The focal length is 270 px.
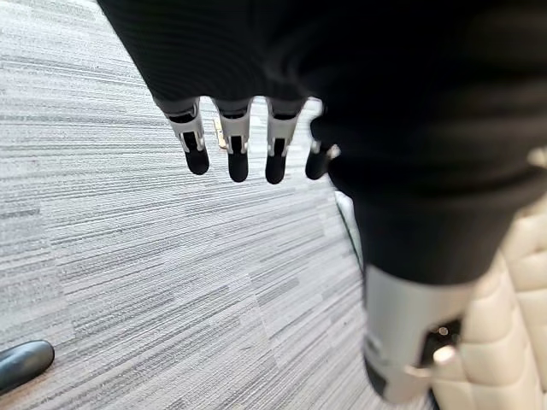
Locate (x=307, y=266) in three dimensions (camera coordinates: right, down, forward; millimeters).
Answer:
(108, 170, 1005)

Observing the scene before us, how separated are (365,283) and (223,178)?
781 millimetres

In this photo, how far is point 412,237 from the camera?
0.054 m

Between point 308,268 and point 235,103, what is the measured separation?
3.127 feet

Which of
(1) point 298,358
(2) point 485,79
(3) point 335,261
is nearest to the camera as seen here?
(2) point 485,79

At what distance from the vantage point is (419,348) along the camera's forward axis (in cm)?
6.3

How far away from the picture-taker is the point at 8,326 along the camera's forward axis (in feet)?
1.447

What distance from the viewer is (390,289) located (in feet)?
0.204

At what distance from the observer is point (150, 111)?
0.700 meters

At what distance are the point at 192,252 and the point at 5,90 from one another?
0.488 m

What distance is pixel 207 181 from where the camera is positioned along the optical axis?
773mm

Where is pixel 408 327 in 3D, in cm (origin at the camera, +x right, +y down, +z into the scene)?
(3.0, 2.5, 6.3)

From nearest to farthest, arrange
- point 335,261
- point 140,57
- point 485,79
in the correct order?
point 485,79, point 140,57, point 335,261

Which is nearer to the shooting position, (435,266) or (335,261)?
(435,266)

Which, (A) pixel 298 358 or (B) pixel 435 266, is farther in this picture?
(A) pixel 298 358

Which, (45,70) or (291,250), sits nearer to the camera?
(45,70)

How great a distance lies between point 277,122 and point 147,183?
0.621 m

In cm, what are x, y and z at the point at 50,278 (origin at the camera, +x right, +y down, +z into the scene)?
(-42.0, 10.7, 49.4)

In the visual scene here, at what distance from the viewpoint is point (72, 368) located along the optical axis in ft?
1.603

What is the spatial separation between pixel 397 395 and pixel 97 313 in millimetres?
615

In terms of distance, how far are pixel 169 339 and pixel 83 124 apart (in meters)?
0.517

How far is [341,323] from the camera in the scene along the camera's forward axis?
1081 millimetres

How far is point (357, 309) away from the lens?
118.5 cm
